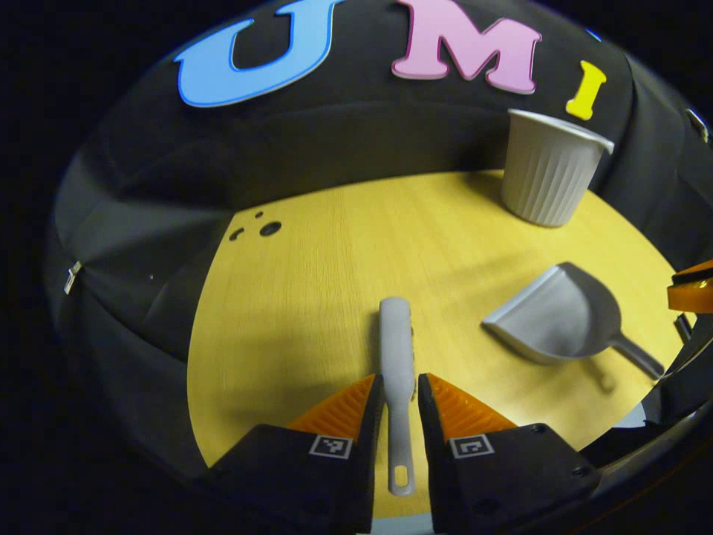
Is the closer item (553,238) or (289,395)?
(289,395)

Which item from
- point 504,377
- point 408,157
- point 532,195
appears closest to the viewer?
point 504,377

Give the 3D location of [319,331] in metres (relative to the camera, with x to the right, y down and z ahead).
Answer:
(-0.056, 0.105, 0.336)

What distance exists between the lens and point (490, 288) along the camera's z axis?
13.04 inches

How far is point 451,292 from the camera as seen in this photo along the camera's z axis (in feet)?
1.123

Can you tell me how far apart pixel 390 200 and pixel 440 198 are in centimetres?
12.0

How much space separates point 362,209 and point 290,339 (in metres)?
0.350

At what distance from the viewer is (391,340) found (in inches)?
8.00

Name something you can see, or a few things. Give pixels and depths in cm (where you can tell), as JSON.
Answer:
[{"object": "broom", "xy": [396, 349], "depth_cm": 19.4}, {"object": "desktop", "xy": [311, 297], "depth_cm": 38.0}, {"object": "dustpan", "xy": [564, 316]}, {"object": "garbage bin", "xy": [549, 167], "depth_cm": 29.7}]

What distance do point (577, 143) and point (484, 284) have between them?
352 millimetres

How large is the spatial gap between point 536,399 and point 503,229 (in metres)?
0.373

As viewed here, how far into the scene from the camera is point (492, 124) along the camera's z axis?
393 mm

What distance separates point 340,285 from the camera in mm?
386

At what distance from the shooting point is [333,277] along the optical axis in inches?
15.82

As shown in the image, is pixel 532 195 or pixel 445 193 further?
pixel 445 193

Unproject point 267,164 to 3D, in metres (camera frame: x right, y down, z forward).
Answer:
(-0.207, -0.253, 0.454)

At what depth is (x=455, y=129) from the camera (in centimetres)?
41.9

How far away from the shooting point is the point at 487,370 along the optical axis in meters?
0.245
